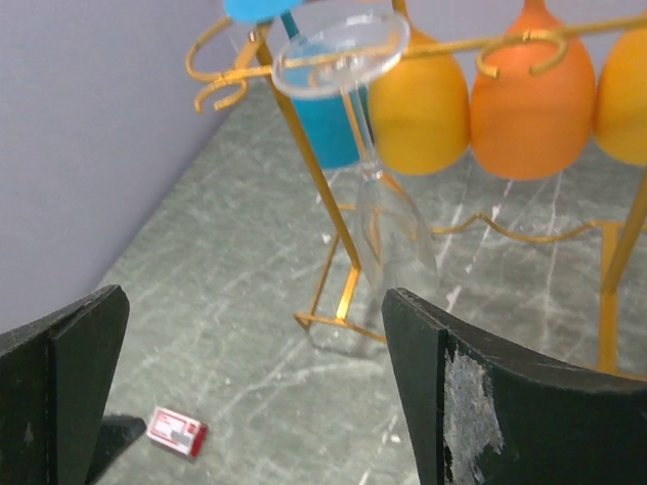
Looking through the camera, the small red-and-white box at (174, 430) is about 511 mm away.
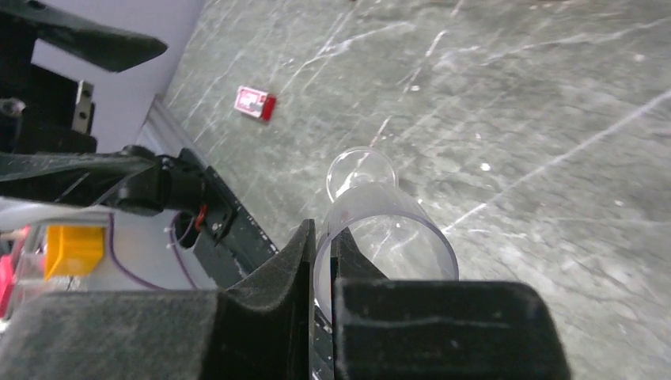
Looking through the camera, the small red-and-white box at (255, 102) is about 487 mm away.
